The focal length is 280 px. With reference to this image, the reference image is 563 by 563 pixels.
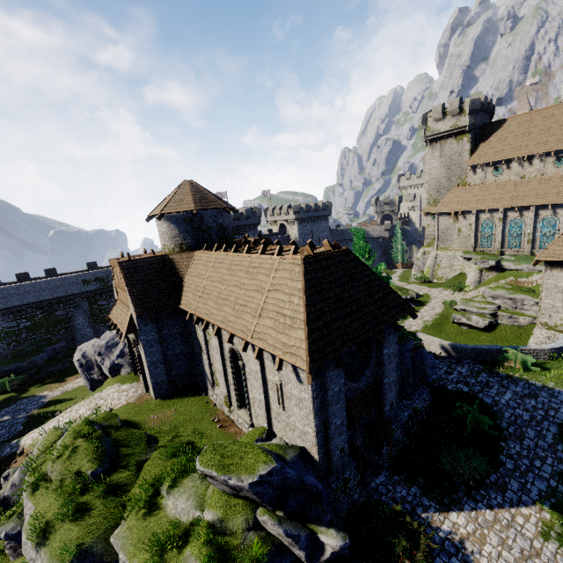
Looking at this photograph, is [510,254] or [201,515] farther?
[510,254]

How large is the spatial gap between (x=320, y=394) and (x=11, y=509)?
16.7 meters

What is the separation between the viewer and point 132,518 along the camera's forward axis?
34.0ft

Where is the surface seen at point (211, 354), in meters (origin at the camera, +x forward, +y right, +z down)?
(17.14, -4.26, 4.47)

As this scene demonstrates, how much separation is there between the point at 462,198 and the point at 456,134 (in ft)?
31.1

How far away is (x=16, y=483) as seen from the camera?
15.3 meters

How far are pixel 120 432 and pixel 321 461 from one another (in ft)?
34.8

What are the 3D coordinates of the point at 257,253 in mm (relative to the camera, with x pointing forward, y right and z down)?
(15227, -1309, -1499)

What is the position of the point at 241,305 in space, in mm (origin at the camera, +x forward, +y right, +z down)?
(13156, -1871, 1131)

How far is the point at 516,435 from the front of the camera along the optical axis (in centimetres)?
1398

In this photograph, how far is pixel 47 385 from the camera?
30.2 m

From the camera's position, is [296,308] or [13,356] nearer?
[296,308]

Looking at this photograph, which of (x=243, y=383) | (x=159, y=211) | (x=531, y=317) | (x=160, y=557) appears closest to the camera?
(x=160, y=557)

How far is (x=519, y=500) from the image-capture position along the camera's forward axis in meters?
12.0

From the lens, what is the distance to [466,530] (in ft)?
36.4

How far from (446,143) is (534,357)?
34.8m

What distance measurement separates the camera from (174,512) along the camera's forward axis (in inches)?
392

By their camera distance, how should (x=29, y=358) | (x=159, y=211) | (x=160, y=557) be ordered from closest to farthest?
(x=160, y=557)
(x=159, y=211)
(x=29, y=358)

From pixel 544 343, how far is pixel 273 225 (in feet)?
170

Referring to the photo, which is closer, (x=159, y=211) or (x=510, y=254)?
(x=159, y=211)

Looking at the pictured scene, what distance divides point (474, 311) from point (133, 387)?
101ft

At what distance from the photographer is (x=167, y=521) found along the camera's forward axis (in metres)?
9.72

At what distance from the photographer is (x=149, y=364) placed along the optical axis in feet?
58.7
